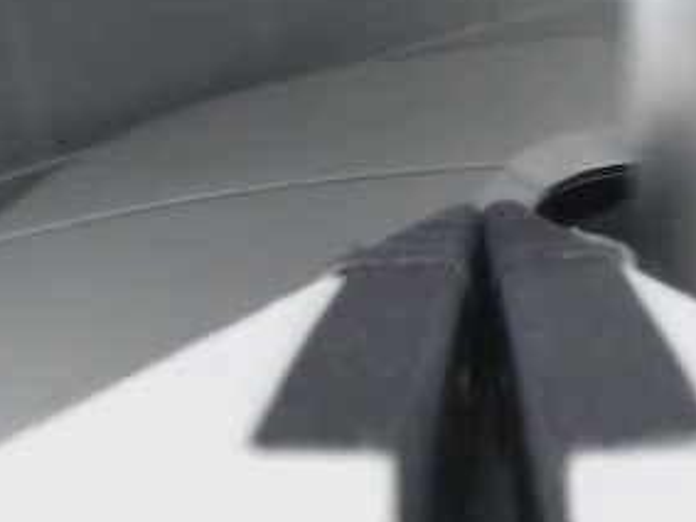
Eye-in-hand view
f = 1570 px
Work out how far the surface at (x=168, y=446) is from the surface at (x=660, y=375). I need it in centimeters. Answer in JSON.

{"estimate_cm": 2.5}

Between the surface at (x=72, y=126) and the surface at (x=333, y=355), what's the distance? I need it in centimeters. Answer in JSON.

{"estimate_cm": 24.2}

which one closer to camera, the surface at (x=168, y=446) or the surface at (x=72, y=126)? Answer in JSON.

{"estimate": "surface at (x=168, y=446)"}

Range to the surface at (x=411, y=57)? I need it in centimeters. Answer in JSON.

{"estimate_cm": 33.3}

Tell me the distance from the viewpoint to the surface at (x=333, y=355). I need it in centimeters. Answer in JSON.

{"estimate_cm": 8.4}

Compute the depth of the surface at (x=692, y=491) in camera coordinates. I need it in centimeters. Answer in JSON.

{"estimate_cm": 6.5}

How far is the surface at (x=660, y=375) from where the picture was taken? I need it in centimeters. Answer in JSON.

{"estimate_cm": 7.9}

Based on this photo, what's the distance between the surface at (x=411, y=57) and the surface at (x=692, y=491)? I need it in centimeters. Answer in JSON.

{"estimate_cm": 27.3}

